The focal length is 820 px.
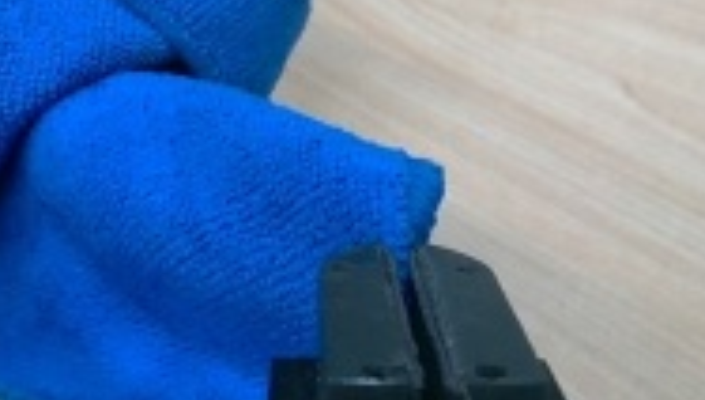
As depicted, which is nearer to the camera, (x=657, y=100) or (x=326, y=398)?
(x=326, y=398)

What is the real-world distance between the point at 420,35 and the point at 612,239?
3.88 inches

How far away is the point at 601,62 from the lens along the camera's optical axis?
249 millimetres

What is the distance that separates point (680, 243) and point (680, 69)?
0.214 feet

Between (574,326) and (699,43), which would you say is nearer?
(574,326)

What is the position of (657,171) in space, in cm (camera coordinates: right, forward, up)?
(8.0, 21.8, 0.7)

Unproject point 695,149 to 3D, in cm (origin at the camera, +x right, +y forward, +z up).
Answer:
(9.1, 22.2, 1.3)

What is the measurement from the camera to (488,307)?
87 mm

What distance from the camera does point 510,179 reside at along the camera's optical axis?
22.3 centimetres

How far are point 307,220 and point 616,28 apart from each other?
18.4 centimetres

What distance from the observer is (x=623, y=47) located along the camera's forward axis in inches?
9.97

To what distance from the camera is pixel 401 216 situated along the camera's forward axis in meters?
0.10

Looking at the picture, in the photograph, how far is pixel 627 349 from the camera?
0.18m

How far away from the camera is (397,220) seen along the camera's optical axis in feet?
0.34

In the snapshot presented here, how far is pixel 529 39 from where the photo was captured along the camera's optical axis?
0.26 meters

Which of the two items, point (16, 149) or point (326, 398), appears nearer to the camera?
point (326, 398)

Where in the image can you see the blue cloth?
[73, 164]
